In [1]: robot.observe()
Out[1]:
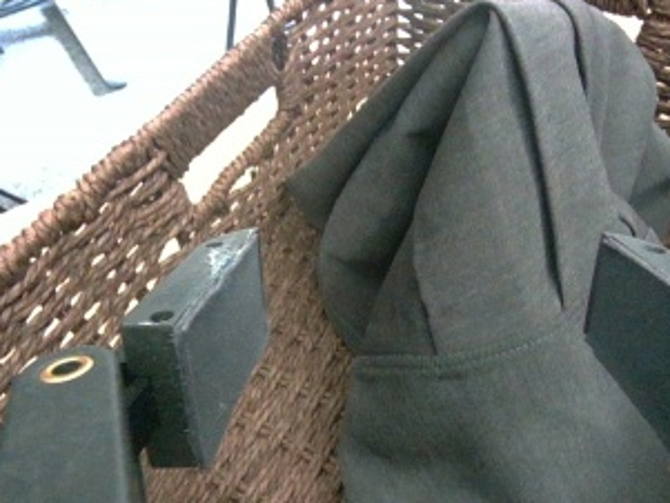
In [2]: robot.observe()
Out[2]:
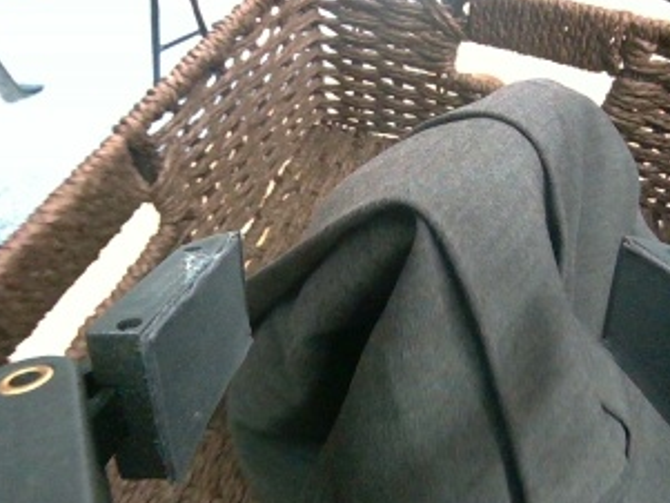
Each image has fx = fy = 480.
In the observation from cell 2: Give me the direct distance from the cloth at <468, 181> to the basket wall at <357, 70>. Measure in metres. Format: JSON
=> {"estimate_m": 0.202}
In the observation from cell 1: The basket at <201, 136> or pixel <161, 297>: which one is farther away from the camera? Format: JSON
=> {"estimate": "basket at <201, 136>"}
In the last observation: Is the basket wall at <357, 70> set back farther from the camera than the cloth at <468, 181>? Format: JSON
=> {"estimate": true}
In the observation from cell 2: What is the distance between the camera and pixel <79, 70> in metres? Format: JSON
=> {"estimate_m": 1.241}
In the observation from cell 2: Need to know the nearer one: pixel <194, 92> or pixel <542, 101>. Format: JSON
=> {"estimate": "pixel <542, 101>"}
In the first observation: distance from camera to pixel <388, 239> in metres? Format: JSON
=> {"estimate_m": 0.216}
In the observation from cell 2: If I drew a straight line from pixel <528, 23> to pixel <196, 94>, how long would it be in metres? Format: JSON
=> {"estimate_m": 0.154}
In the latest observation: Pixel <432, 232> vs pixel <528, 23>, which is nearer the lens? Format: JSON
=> {"estimate": "pixel <432, 232>"}
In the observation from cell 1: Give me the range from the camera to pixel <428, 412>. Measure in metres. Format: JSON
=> {"estimate_m": 0.178}
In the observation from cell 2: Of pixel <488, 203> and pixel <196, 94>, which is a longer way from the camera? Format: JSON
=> {"estimate": "pixel <196, 94>"}
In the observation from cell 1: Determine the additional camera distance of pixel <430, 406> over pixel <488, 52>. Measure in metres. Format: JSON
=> {"estimate_m": 0.030}
